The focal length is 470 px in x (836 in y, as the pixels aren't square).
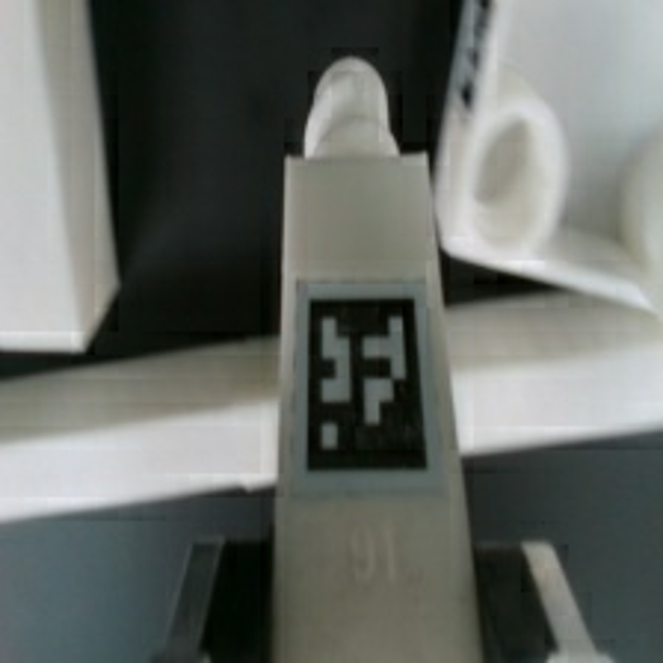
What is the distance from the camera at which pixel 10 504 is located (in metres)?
0.190

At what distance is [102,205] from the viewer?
0.592ft

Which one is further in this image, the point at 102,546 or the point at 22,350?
the point at 102,546

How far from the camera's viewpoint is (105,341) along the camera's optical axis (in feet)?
0.662

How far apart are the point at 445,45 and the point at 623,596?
0.625ft

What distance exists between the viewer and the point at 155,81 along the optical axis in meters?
0.173

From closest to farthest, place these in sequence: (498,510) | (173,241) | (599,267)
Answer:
(599,267) < (173,241) < (498,510)

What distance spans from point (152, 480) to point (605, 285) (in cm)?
17.4

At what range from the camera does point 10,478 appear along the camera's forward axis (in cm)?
18.6

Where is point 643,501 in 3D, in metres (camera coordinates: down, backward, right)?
(0.048, -0.227, 0.149)

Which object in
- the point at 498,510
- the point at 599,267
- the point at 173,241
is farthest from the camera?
the point at 498,510

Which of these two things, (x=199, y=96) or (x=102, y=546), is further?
(x=102, y=546)

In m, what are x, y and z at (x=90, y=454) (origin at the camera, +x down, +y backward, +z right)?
(0.028, -0.181, -0.095)

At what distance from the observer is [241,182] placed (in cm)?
18.3

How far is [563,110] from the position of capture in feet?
0.569

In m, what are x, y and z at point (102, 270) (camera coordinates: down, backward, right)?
(-0.012, -0.183, -0.092)

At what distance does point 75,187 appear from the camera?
16.6 cm

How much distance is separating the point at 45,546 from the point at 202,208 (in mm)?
137

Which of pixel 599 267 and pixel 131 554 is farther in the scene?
pixel 131 554

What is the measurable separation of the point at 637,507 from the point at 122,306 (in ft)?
0.802

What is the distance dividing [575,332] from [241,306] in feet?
0.429

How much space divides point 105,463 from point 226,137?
0.085 meters

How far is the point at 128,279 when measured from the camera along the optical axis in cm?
19.4
